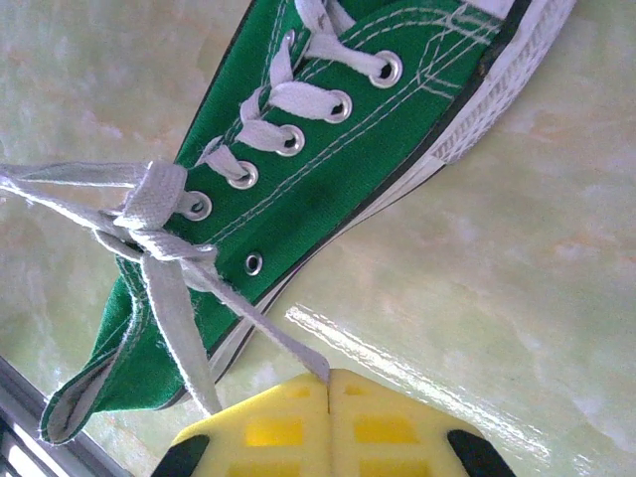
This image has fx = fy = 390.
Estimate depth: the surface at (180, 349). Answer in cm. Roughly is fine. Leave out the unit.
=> 10
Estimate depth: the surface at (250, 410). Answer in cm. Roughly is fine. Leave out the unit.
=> 7
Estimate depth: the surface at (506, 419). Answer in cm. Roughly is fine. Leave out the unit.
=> 14
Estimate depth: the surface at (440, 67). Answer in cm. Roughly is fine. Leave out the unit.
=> 10
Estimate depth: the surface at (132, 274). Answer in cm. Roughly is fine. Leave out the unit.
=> 12
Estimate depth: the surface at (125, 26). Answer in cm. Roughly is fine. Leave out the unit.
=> 20
